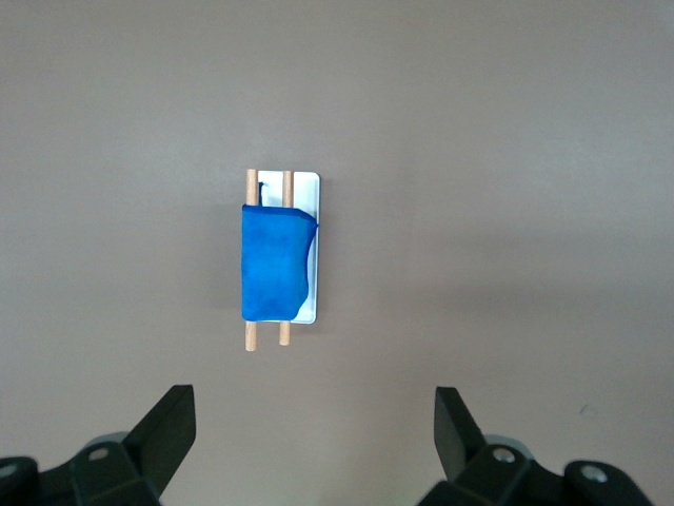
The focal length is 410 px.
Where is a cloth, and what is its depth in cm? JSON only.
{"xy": [277, 234], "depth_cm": 52.6}
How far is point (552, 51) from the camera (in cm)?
59.0
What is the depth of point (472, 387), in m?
0.67
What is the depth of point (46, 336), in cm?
70.1
